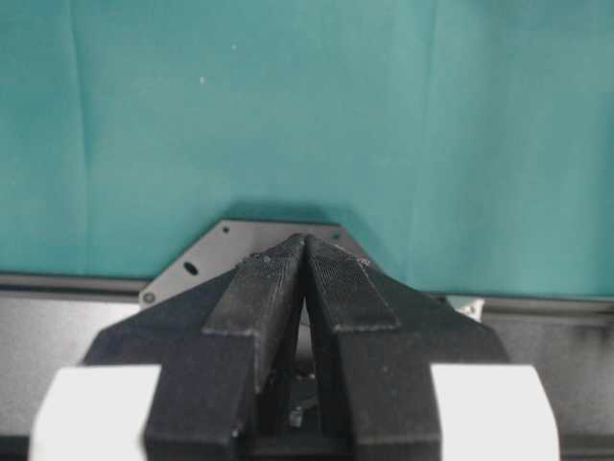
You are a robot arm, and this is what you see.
Please tell me the depth of point [257, 206] as seen from the camera. Answer: Approx. 31.8 cm
Please tell me the depth of point [557, 52] as seen from the camera. Answer: Approx. 30.3 cm
Please tell me the depth of point [407, 160] as seen from the camera. Answer: Approx. 31.4 cm
Please tell me the depth of point [244, 122] as seen from the camera. Answer: Approx. 30.7 cm
